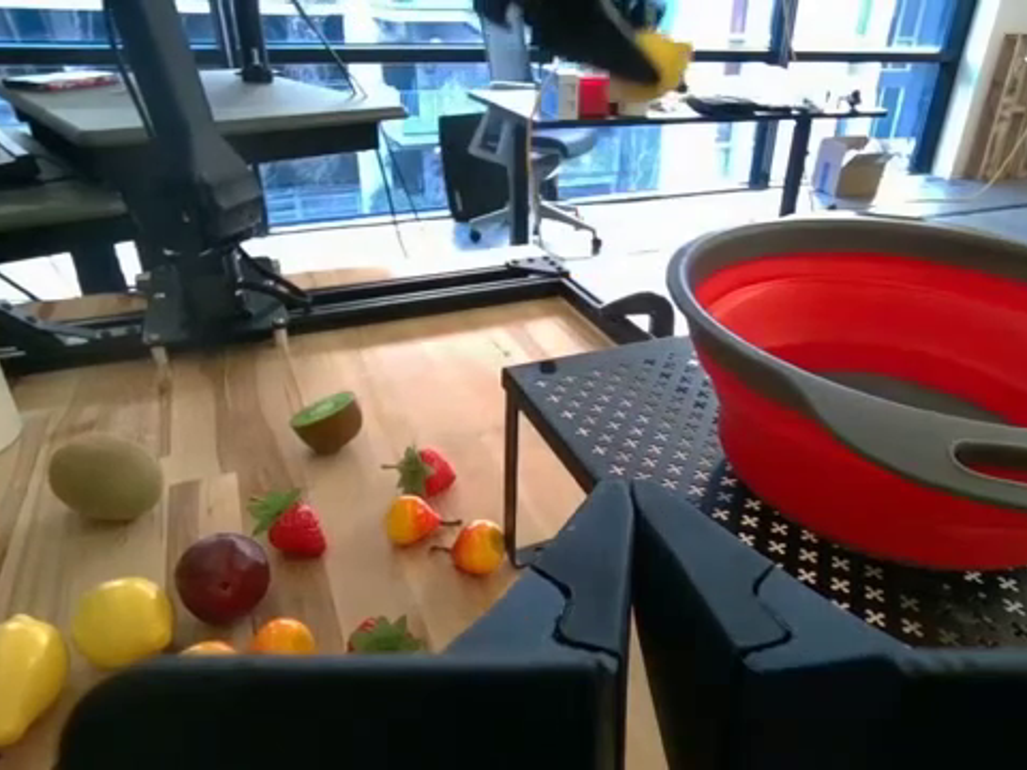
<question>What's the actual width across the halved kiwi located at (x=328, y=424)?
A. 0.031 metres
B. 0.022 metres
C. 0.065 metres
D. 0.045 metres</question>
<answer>D.</answer>
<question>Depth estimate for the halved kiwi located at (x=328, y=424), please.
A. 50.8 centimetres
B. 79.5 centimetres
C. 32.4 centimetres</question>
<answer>A.</answer>
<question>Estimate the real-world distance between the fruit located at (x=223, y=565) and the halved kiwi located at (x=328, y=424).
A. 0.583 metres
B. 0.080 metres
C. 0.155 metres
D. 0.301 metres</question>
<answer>C.</answer>
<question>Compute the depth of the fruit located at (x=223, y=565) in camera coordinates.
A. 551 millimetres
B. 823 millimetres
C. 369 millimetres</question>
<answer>C.</answer>
